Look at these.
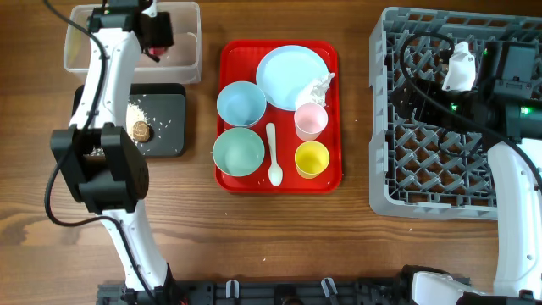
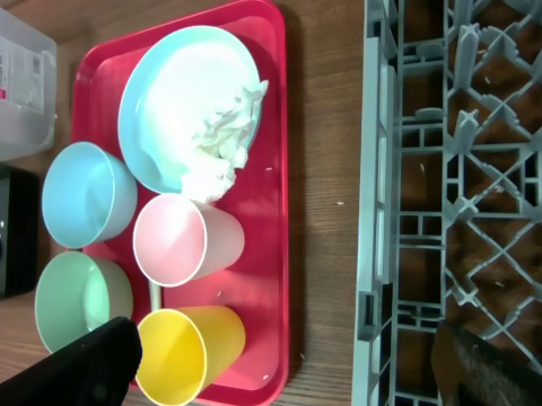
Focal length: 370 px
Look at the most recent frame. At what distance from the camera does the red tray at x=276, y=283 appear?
Maybe 349 mm.
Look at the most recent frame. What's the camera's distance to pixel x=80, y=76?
It's 483 mm away.
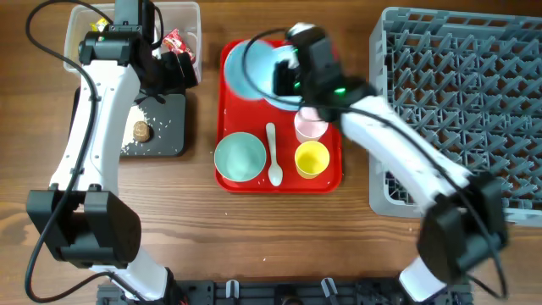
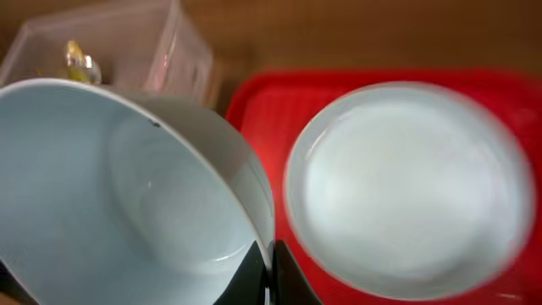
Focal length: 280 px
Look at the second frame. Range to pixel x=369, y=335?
I'd say 218 mm.
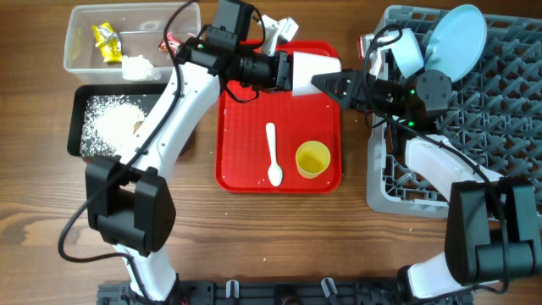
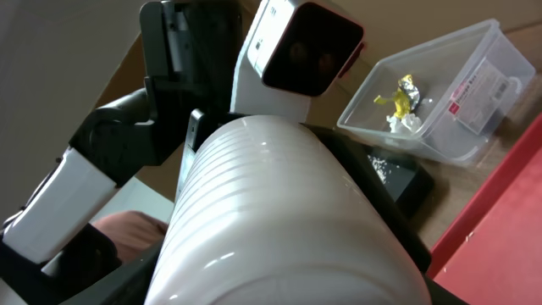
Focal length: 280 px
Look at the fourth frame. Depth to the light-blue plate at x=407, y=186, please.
Roughly 246 mm from the viewpoint.
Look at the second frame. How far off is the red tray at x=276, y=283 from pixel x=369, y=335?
My estimate is 142 mm.
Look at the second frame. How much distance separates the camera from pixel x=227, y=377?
The camera is 362 mm from pixel x=227, y=377.
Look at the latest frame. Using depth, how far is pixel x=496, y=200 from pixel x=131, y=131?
Close to 389 mm.
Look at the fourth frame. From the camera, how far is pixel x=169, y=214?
Roughly 137 mm from the viewpoint.
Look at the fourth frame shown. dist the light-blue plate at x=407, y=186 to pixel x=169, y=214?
Roughly 206 mm in a straight line.
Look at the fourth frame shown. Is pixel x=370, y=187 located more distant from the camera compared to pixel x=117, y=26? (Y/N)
N.
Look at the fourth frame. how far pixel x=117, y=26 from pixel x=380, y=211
Around 399 mm, point to point.
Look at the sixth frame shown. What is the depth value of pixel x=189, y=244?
About 65 mm from the camera.
